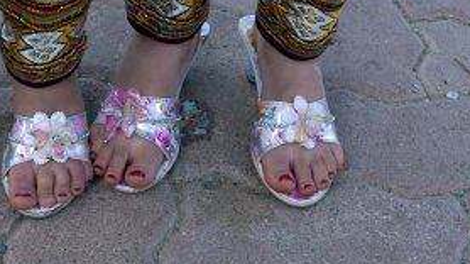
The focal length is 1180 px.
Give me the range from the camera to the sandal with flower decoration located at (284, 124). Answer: 39.7 inches.
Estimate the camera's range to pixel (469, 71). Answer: 44.3 inches.
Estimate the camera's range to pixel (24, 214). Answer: 38.3 inches.
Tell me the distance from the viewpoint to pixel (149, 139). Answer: 39.4 inches.
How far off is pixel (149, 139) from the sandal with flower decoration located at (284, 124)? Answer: 4.6 inches.
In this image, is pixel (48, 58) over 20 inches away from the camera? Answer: Yes.
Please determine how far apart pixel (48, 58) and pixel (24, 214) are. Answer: 5.3 inches.
